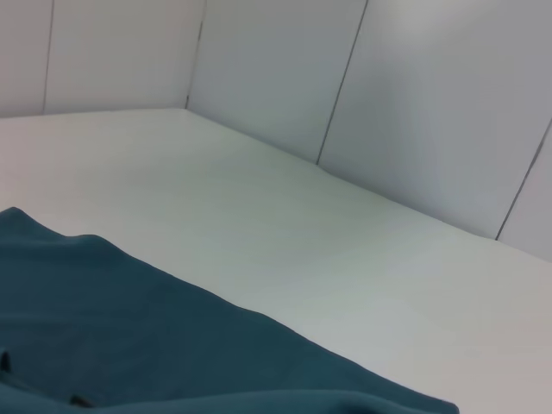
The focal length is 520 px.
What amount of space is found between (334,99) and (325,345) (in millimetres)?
656

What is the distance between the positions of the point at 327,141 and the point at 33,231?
0.661 meters

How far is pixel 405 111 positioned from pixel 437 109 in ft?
0.197

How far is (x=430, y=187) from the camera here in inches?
39.85

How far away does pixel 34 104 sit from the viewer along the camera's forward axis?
3.215ft

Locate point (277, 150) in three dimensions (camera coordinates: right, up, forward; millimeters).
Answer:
(-9, 130, 1163)

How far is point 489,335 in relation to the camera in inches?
25.55

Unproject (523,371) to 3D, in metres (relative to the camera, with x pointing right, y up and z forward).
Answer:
(0.271, -0.182, 0.593)

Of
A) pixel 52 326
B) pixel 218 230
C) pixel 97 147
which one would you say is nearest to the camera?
pixel 52 326

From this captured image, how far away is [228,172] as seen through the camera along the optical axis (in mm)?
952

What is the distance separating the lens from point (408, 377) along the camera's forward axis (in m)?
0.525

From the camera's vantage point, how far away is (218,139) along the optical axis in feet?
3.710

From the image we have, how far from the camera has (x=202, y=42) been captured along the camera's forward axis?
1228mm

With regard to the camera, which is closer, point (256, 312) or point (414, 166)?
point (256, 312)

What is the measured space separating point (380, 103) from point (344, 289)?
49.6 cm

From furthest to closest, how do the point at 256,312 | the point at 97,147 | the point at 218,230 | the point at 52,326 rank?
the point at 97,147 > the point at 218,230 > the point at 256,312 > the point at 52,326

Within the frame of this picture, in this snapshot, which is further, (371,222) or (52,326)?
(371,222)

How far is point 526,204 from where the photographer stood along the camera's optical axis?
0.935 m

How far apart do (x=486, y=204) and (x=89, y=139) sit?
72.3cm

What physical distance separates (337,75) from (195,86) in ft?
1.244

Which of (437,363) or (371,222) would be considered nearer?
(437,363)

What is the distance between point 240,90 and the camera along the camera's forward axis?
1199 mm

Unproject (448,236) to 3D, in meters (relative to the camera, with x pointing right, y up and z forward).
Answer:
(0.299, -0.050, 0.942)
